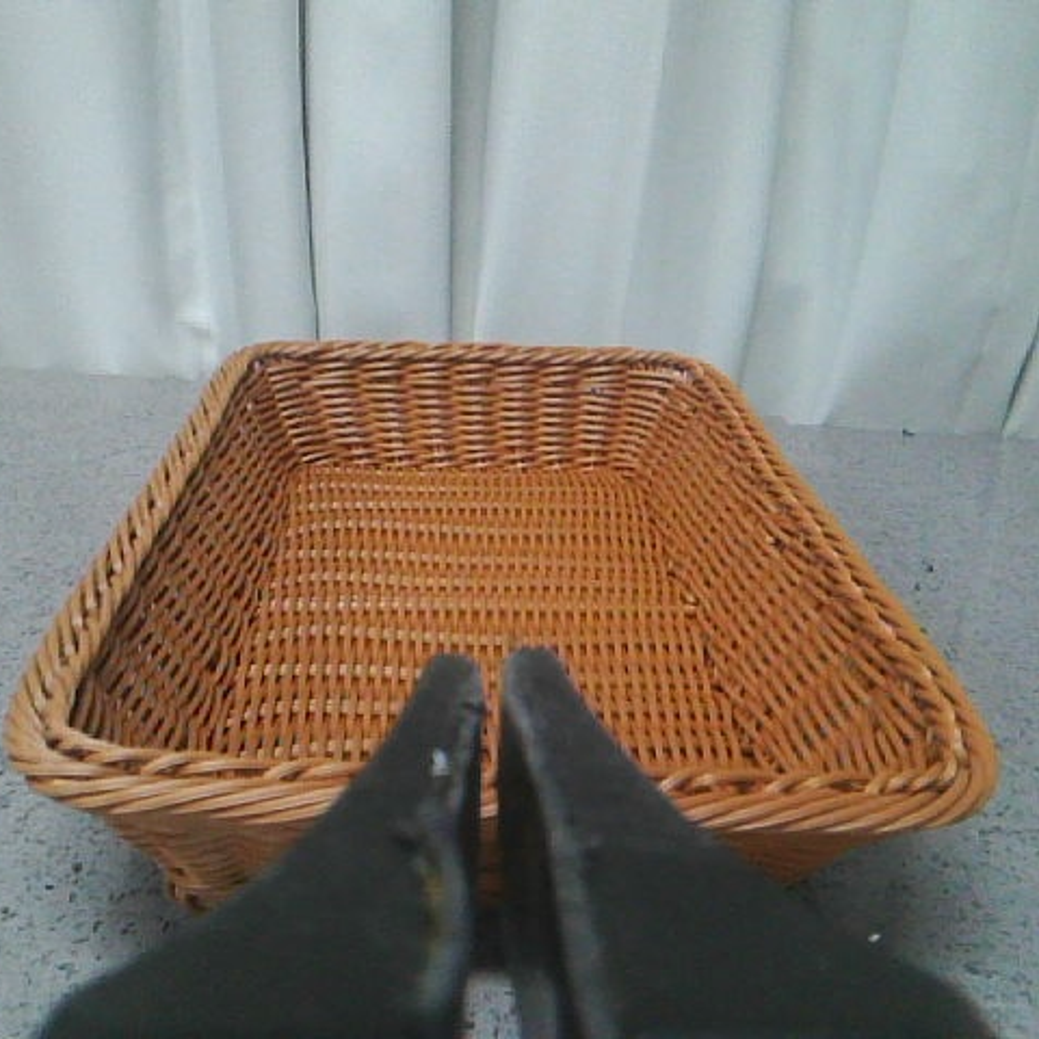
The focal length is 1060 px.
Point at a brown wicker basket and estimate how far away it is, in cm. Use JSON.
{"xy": [187, 498], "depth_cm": 38.2}
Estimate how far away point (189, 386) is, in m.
0.658
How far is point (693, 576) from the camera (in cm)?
42.9
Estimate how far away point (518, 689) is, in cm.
9.9
